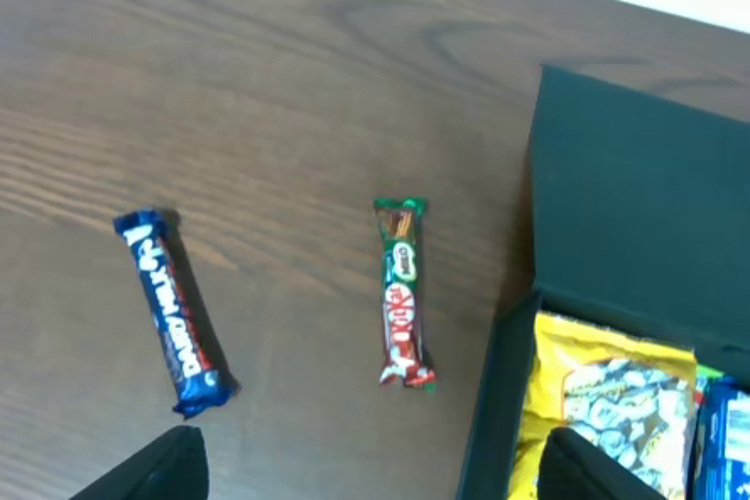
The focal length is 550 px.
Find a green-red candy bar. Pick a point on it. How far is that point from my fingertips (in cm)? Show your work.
Where the fingertips would meet: pixel (363, 456), depth ≈ 9.5 cm
Green-red candy bar: pixel (401, 289), depth ≈ 36.7 cm
Forward = object depth − fingertip depth = 36.7 − 9.5 = 27.2 cm
Right of the fingertips ≈ 2.2 cm
Down from the fingertips ≈ -1.6 cm
Straight-line distance = √(forward² + right² + down²) = √(27.2² + 2.2² + (-1.6)²) = 27.3 cm
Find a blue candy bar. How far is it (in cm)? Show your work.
Position in the image: (176, 311)
Edges: (129, 213), (205, 408)
Size in the image = √((205 − 129)² + (408 − 213)²) = 209 px
Actual size ≈ 14.1 cm
Depth = focal length × actual size ÷ size in the image = 550 × 14.1 ÷ 209 = 37.1 cm
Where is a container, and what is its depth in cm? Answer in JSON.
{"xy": [635, 247], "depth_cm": 36.4}
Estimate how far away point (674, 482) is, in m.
0.296
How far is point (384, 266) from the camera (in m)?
0.383
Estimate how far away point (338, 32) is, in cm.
47.1
